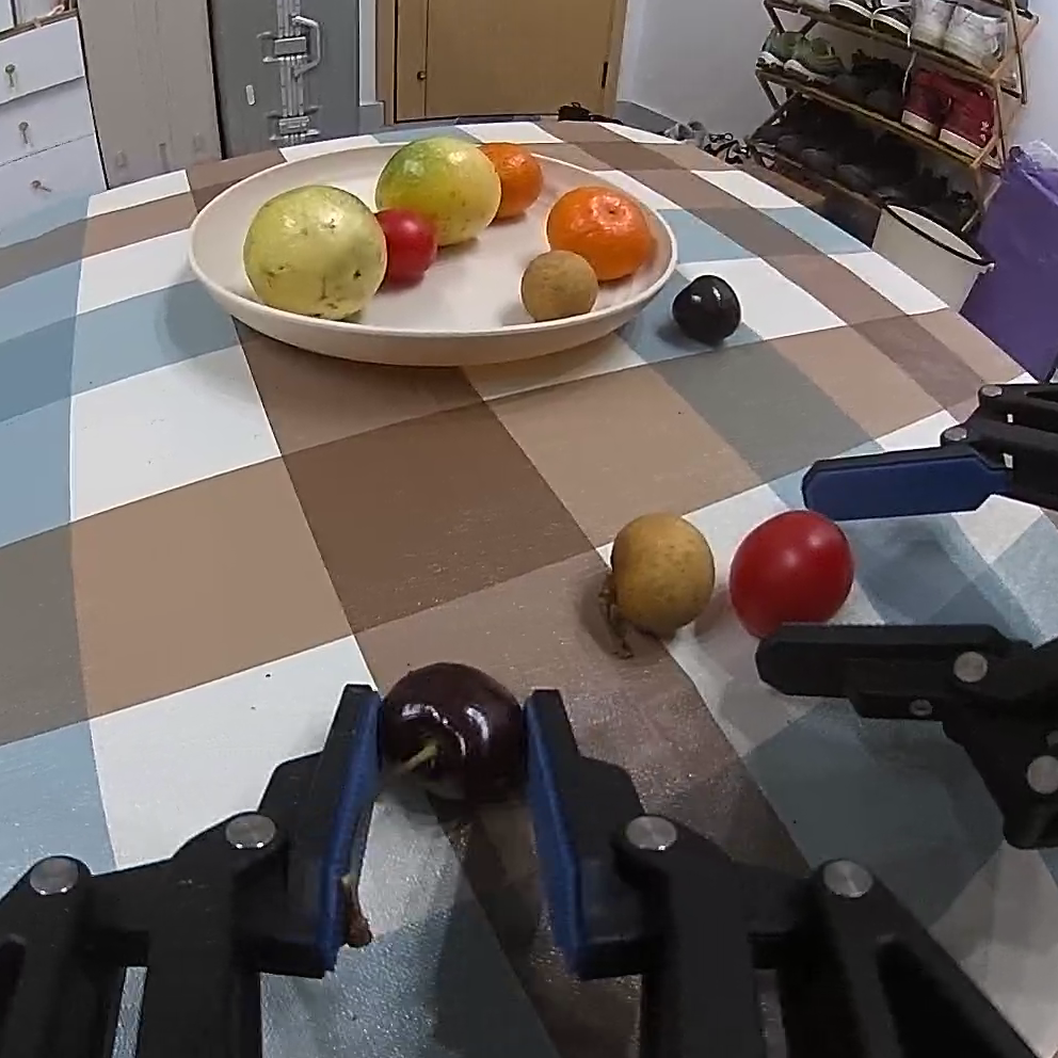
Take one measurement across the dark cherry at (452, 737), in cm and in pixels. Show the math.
True size ≈ 2.3 cm
Endpoints: (452, 663), (452, 789)
Size in the image = 789 - 663 = 126 px
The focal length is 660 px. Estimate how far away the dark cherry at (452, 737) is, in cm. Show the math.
Depth = focal length × true size / size in the image = 660 × 2.3 / 126 = 12.0 cm
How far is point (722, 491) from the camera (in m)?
0.18
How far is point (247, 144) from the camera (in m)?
1.36
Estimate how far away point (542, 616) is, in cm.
15.5
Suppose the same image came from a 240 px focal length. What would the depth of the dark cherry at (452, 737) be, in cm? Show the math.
Depth = focal length × true size / size in the image = 240 × 2.3 / 126 = 4.4 cm
